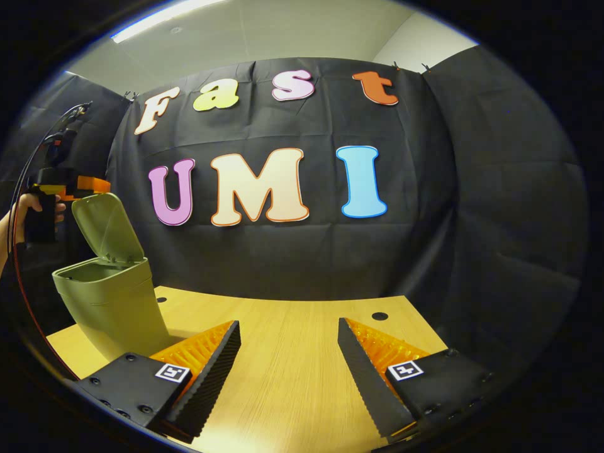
Seen from the camera, pixel [326, 215] lies at a depth of 71 cm.
Pixel [315, 125] appears at a camera distance of 70 cm.
The camera's distance to pixel [360, 119] comes out to 68 cm.
By my estimate, pixel [332, 274] is 72 cm from the camera.
